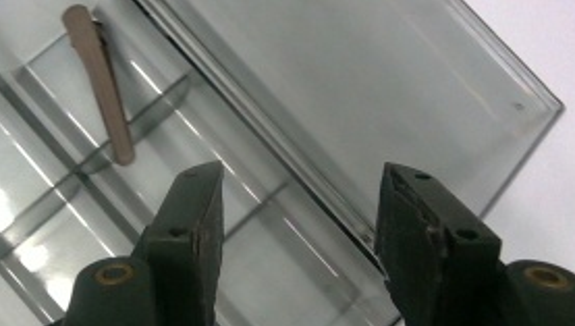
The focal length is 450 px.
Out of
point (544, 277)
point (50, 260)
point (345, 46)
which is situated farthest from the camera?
point (345, 46)

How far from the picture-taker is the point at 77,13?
18.7cm

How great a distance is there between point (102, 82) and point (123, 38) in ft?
0.112

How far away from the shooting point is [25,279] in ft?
0.599

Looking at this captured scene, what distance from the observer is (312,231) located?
7.91 inches

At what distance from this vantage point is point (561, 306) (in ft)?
0.208

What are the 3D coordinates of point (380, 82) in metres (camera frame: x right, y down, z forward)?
(0.044, -0.038, 0.218)

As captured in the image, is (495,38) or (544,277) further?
(495,38)

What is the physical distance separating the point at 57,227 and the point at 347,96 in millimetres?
142

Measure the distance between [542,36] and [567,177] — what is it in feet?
0.230

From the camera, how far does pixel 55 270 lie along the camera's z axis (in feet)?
0.605

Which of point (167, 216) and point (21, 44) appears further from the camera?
point (21, 44)

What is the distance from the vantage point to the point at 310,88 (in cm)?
21.3

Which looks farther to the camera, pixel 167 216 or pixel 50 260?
pixel 50 260

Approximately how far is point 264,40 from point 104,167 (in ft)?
0.305

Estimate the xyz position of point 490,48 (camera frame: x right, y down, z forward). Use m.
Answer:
(0.098, -0.055, 0.227)

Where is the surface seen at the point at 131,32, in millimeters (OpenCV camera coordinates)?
(-72, -60, 204)

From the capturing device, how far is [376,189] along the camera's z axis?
0.688ft

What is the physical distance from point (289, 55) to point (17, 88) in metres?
0.123

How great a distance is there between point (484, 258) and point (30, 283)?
182mm

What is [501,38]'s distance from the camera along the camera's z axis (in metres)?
0.229

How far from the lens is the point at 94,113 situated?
19.7cm

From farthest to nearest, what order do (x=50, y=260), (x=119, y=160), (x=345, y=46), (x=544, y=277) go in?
(x=345, y=46), (x=50, y=260), (x=119, y=160), (x=544, y=277)
